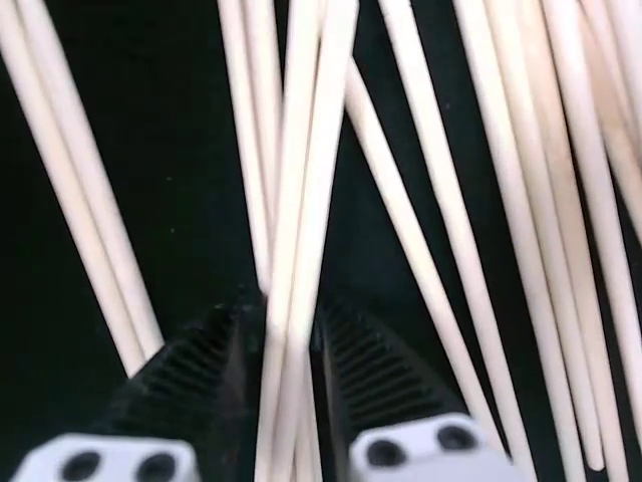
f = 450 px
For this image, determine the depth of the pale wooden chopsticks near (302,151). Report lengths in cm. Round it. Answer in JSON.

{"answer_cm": 10}

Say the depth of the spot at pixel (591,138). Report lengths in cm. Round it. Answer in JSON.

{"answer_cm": 11}

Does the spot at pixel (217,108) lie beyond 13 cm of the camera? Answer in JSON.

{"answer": false}

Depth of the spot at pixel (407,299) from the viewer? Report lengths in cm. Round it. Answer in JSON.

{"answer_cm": 12}

